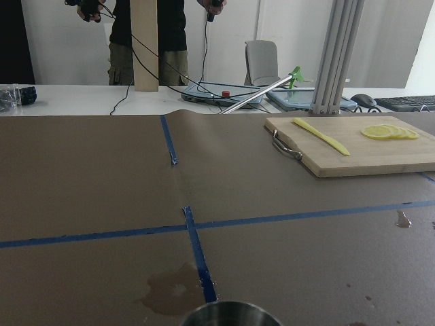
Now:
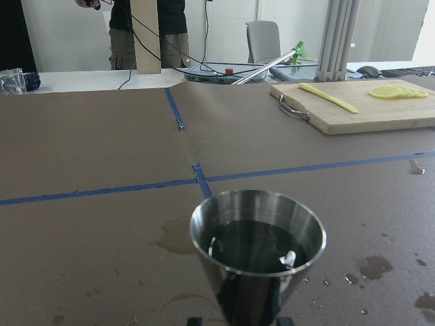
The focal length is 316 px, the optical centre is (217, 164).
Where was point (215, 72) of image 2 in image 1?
[212, 94]
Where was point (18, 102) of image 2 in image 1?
[11, 126]
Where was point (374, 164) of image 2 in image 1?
[362, 214]
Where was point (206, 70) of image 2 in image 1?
[203, 92]
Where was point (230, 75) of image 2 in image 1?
[226, 97]
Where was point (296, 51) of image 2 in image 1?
[292, 76]
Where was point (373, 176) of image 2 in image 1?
[361, 229]
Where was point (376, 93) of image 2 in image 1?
[368, 132]
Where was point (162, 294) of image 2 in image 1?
out of view
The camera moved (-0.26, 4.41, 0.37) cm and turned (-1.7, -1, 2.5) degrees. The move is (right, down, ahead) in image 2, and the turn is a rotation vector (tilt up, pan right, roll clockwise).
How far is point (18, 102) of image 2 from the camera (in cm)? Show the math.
In image 1: (11, 126)
Lens distortion: small
With the camera's turn undone = (11, 126) rotated by (1.7, 1, -2.5) degrees = (16, 126)
Parallax in y = 126 - 102 = 24 px
Pixels from centre = 126 - 164 = -38 px
Depth = (focal length * move down - pixels from centre * move ahead) / parallax = (316 * 4.41 - (-38) * 0.37) / 24 = (1393.56 - (-14.06)) / 24 = 1407.62 / 24 = 58.7 cm
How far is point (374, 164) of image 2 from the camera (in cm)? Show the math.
In image 1: (362, 214)
Lens distortion: small
With the camera's turn undone = (362, 214) rotated by (1.7, 1, -2.5) degrees = (370, 198)
Parallax in y = 198 - 164 = 34 px
Pixels from centre = 198 - 164 = 34 px
Depth = (focal length * move down - pixels from centre * move ahead) / parallax = (316 * 4.41 - 34 * 0.37) / 34 = (1393.56 - 12.58) / 34 = 1380.98 / 34 = 40.6 cm
